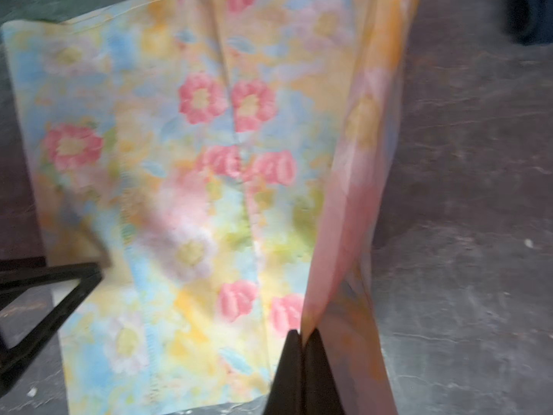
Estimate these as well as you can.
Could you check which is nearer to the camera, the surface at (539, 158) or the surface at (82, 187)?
The surface at (539, 158).
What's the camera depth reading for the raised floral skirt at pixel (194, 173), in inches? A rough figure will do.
9 inches.
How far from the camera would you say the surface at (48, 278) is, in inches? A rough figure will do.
7 inches.
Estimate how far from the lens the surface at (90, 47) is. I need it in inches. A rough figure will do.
11 inches.
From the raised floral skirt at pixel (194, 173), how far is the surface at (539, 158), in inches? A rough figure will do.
11 inches.
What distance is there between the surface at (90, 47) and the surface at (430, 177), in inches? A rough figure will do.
14 inches.
